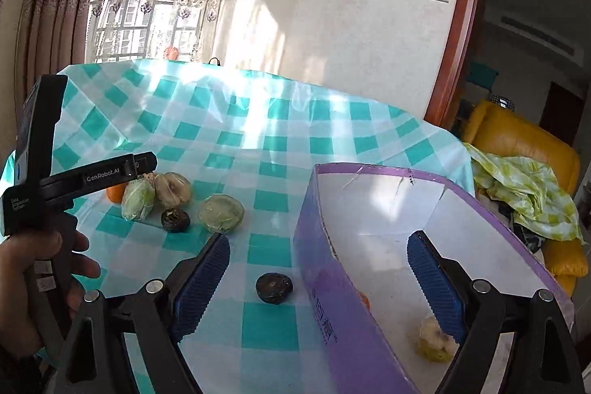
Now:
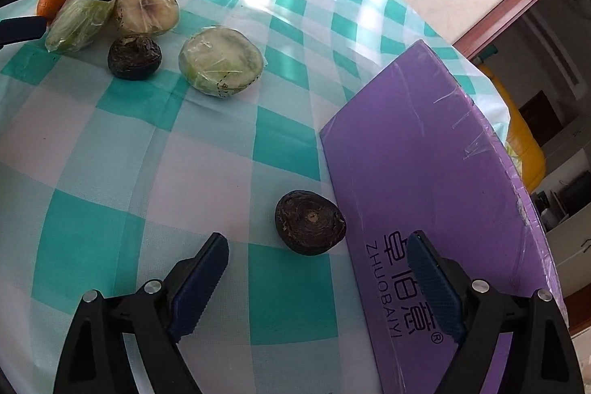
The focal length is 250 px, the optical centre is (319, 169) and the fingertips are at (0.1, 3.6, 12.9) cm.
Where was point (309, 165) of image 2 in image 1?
[284, 259]
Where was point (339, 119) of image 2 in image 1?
[299, 225]
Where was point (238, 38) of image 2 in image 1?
[225, 198]
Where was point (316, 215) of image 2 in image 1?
[274, 283]
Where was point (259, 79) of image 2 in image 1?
[244, 218]
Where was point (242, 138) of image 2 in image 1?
[241, 252]
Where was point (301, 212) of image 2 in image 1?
[267, 282]
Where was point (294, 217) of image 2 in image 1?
[262, 285]
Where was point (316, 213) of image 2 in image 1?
[274, 282]
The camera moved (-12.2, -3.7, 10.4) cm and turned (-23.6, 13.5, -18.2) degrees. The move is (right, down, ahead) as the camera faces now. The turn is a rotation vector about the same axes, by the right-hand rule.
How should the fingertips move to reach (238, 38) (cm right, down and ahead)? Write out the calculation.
Match in image 1: (225, 198)
Lens distortion: significant, but it mostly cancels in the depth
With the camera's turn undone = (225, 198) rotated by (23.6, -13.5, 18.2) degrees = (153, 41)
Parallax in x = 153 - 238 = -85 px
Pixels from centre = 153 - 319 = -166 px
Depth = (focal length * move right - pixels from centre * move ahead) / parallax = (250 * (-12.2) - (-166) * 10.4) / (-85) = (-3050 - (-1726.4)) / (-85) = -1323.6 / (-85) = 15.6 cm
Right of the camera ≈ -5.8 cm
Down from the camera ≈ -9.5 cm
Offset = (right, down, depth) - fingertips = (-5.8, -9.5, 15.6) - (0.1, 3.6, 12.9) = (-5.9, -13.1, 2.7) cm
Would closing now pinch that exact spot? no
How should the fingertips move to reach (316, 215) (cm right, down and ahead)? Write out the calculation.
Match in image 1: (274, 283)
Lens distortion: too large to triangulate
Estimated depth ≈ 13.9 cm
Right of the camera = (x - centre x) * depth / focal length = (316 - 319) * 13.9 / 250 = -0.2 cm
Down from the camera = (y - centre y) * depth / focal length = (215 - 169) * 13.9 / 250 = 2.6 cm
Offset = (right, down, depth) - fingertips = (-0.2, 2.6, 13.9) - (0.1, 3.6, 12.9) = (-0.3, -1.0, 1.0) cm
Would closing now pinch that exact spot? maybe
